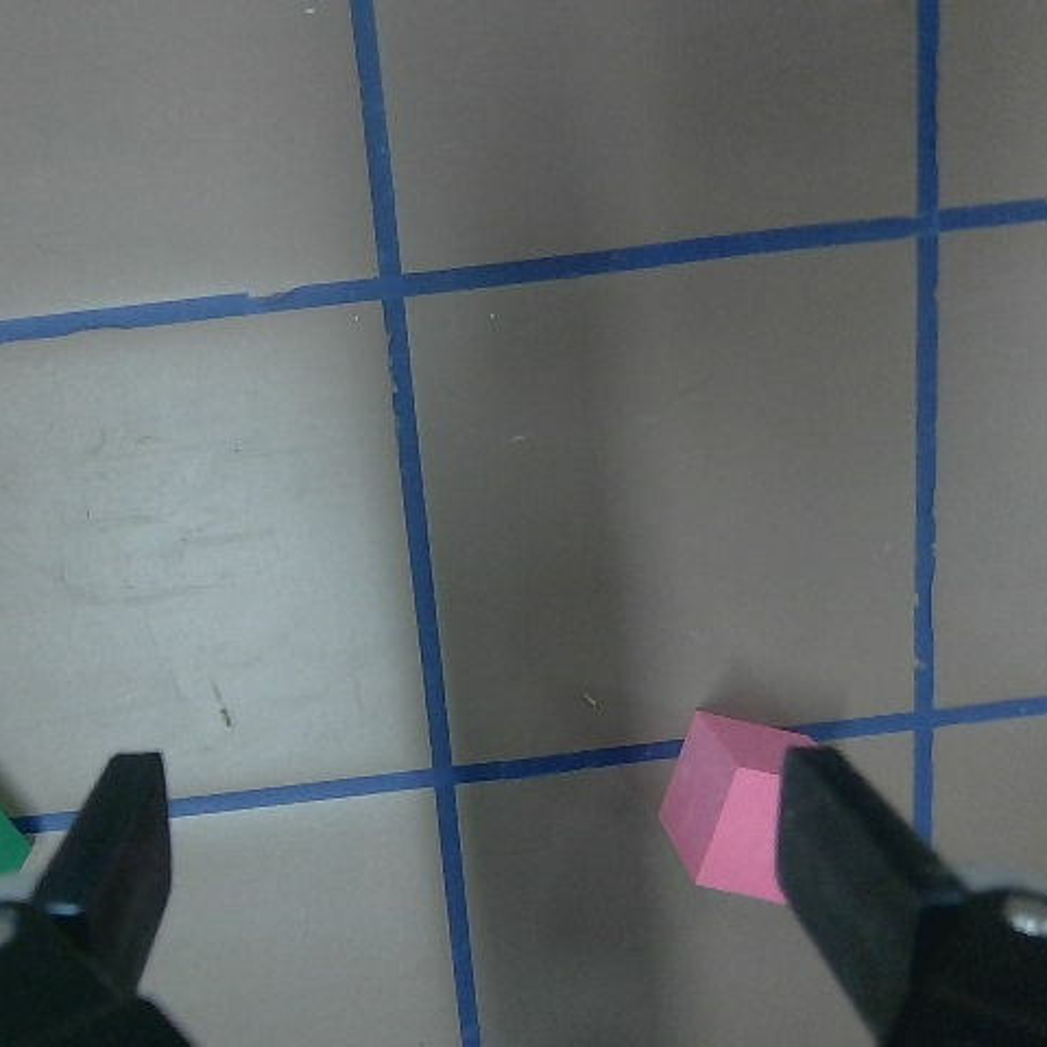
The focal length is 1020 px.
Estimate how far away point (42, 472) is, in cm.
46.4
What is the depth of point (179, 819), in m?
0.505
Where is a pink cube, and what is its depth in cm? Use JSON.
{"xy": [718, 812], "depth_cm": 44.8}
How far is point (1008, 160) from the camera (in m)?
0.447
